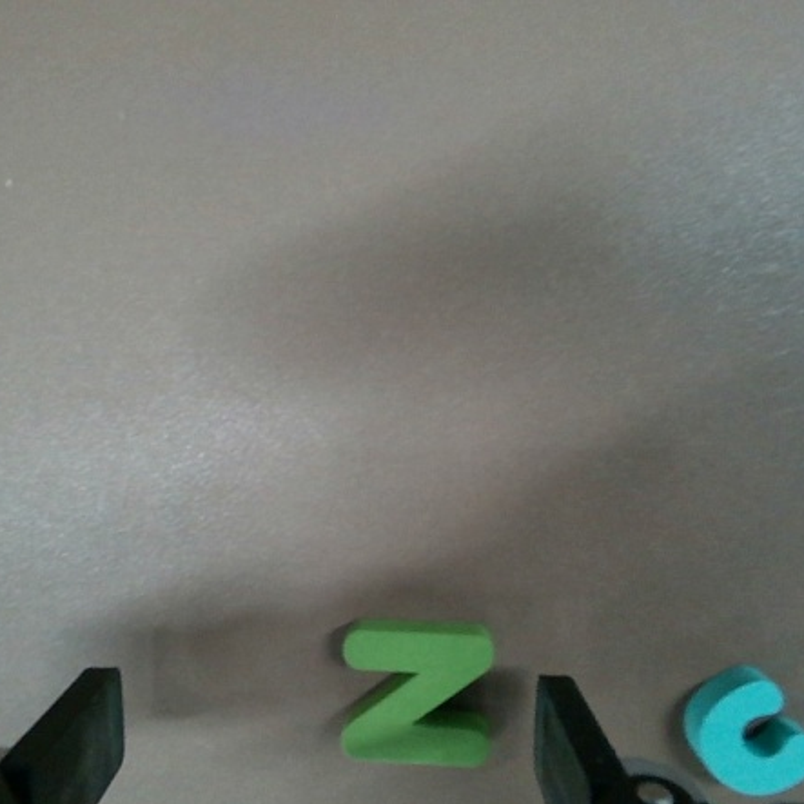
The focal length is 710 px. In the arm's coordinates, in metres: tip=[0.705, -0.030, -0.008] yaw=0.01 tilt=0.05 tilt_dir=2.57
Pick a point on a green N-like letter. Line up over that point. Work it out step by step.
Green N-like letter: pixel (398, 725)
Spot straight below the gripper: (330, 709)
Error right in the image ≈ 0.016 m
Error up in the image ≈ 0.003 m
Image right, in the arm's axes = (cos(yaw), sin(yaw)) = (cos(0.01), sin(0.01)) = (1.000, 0.010)
Image up, in the arm's axes = (-sin(yaw), cos(yaw)) = (-0.010, 1.000)
Move = error right × image right + error up × image up = 0.016 × (1.000, 0.010) + 0.003 × (-0.010, 1.000) = (0.016, 0.003) m
New position = tip + move = (0.705, -0.030) + (0.016, 0.003) = (0.721, -0.027) m
Distance to move = √(0.016² + 0.003²) = 0.016 m
Lined up before the move (within 0.02 m)? 0.016 < 0.02, so yes
